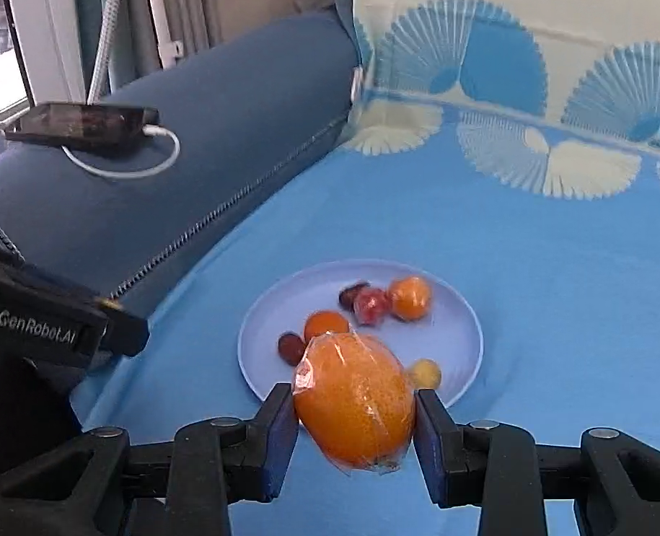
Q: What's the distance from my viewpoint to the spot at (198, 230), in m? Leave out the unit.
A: 0.550
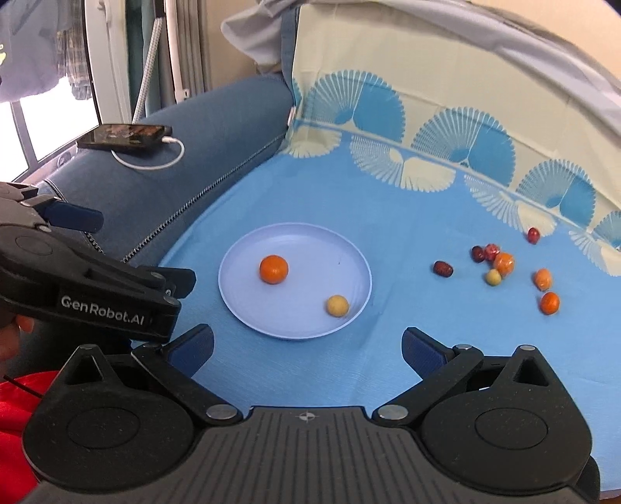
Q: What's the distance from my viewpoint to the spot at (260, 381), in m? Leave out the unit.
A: 0.291
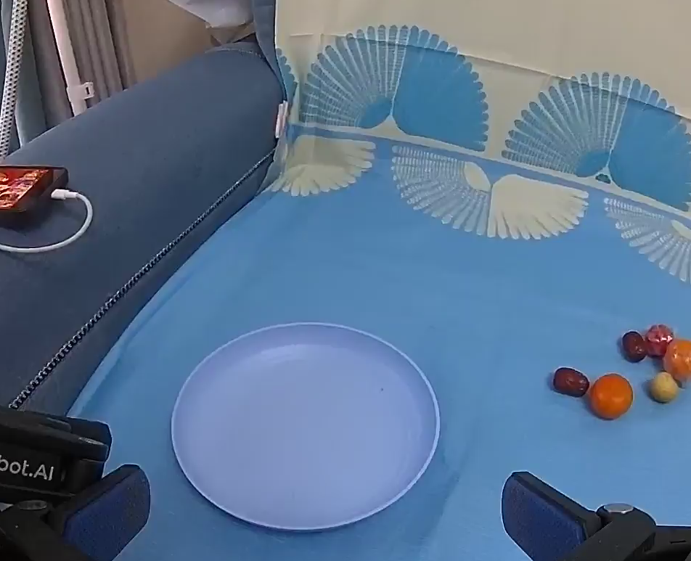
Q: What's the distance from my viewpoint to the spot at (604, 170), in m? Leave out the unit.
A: 0.672
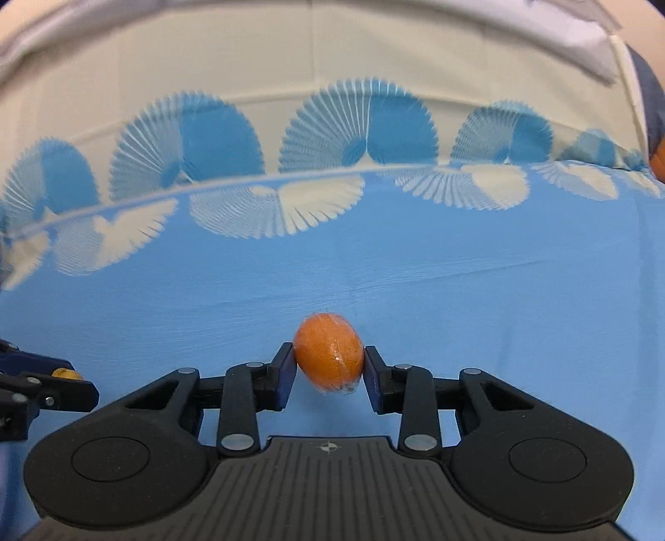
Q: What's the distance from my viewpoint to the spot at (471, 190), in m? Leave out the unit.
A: 0.424
